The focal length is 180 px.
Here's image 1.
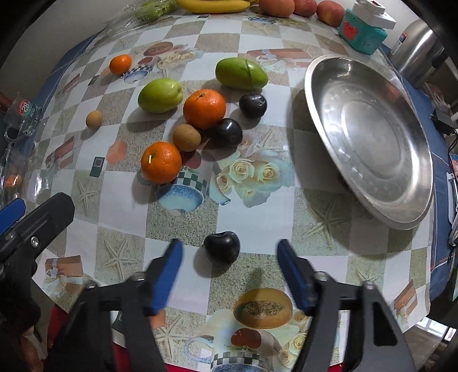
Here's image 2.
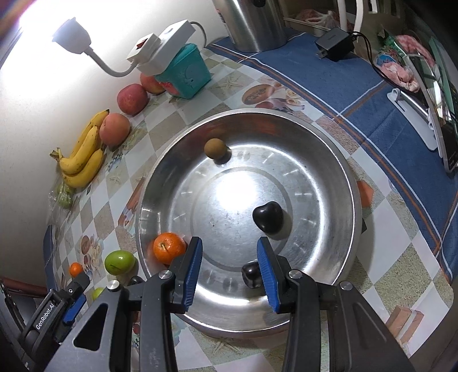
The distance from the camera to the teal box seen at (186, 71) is 22.4cm.
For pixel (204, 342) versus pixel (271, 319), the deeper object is pixel (204, 342).
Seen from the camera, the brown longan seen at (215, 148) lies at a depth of 19.5cm.
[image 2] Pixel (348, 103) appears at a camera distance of 16.9cm.
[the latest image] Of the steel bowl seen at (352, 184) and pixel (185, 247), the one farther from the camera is pixel (185, 247).
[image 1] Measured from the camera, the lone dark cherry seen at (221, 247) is 12.3cm away.
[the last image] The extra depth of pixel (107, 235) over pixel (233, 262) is 8.1cm.
